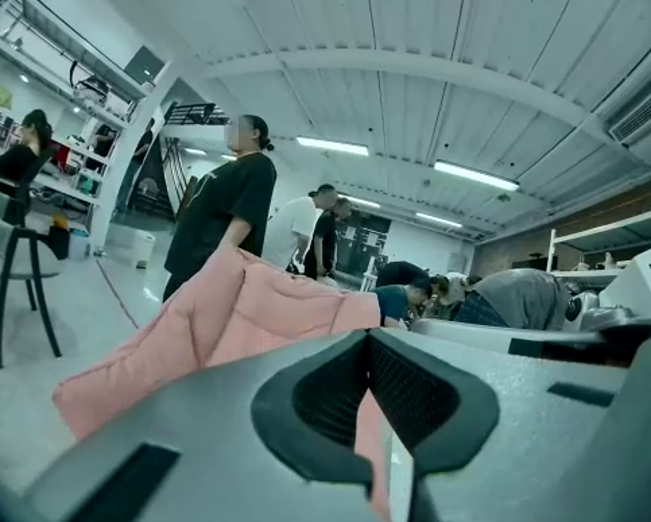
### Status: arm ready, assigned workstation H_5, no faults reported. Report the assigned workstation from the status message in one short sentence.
The assigned workstation is H_5.

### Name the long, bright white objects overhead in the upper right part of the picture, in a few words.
ceiling lights

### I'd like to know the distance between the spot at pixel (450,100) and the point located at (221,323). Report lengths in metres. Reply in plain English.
2.65 m

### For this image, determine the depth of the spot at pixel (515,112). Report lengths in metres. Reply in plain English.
It's roughly 1.17 m from the lens.

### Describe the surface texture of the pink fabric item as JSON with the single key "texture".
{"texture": "quilted, with stitched seams"}

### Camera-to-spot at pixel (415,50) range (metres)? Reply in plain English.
Maybe 1.10 m.

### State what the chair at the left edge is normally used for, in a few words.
sitting on

